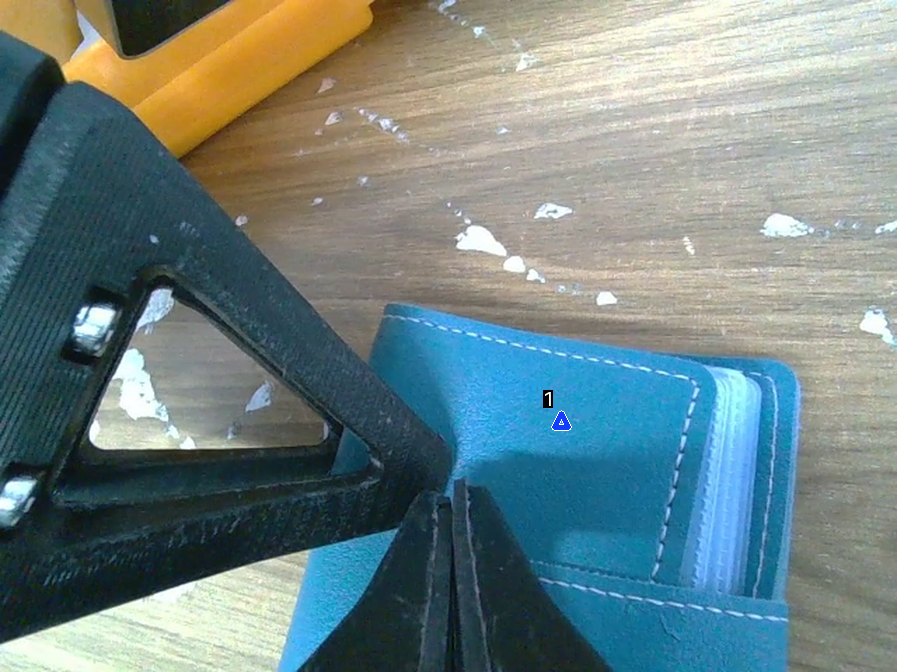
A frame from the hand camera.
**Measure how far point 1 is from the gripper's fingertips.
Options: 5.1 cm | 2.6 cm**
2.6 cm

